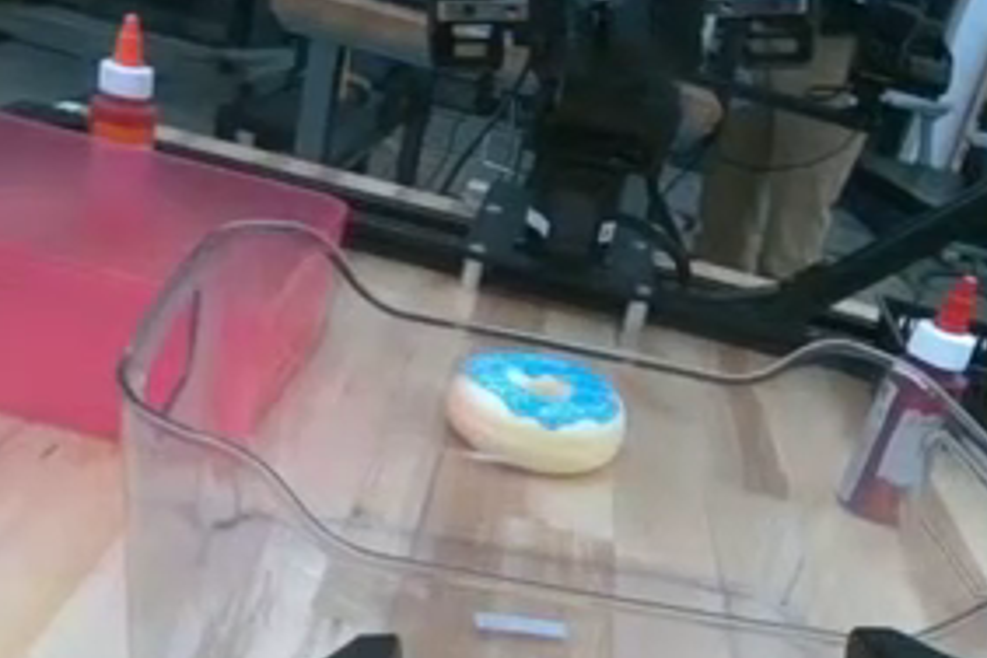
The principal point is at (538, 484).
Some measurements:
**Question:** position of the iced doughnut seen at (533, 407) wrt camera, x right, y down, z forward, units mm?
**Answer:** -1, -34, 506

